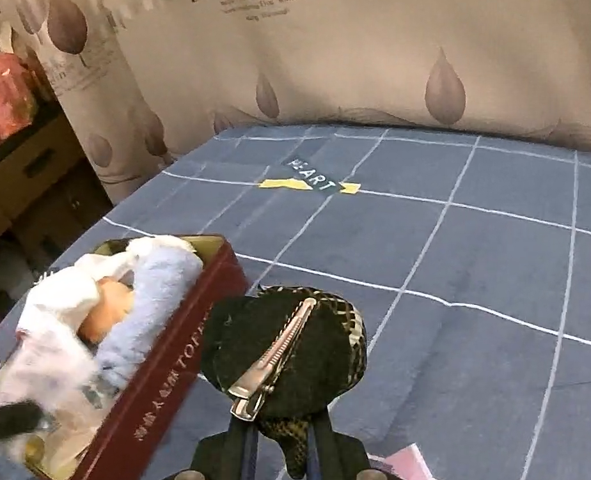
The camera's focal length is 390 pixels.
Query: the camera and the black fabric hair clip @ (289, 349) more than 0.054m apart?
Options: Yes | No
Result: Yes
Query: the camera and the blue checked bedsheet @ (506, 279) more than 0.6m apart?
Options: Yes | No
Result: No
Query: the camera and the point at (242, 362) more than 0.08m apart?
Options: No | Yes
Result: Yes
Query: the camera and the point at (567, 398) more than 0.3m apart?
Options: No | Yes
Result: No
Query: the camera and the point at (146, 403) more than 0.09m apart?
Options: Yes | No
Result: Yes
